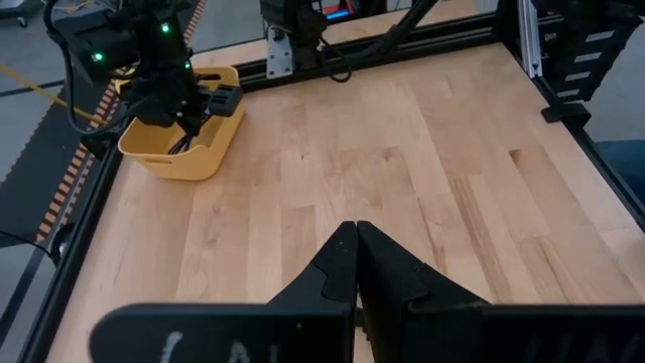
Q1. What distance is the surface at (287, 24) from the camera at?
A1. 0.558 m

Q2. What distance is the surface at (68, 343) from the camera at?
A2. 0.401 m

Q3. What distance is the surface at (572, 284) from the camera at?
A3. 0.339 m

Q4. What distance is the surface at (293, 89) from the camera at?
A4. 0.610 m

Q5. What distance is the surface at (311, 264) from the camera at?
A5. 0.075 m

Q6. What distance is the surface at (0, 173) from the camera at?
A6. 1.942 m

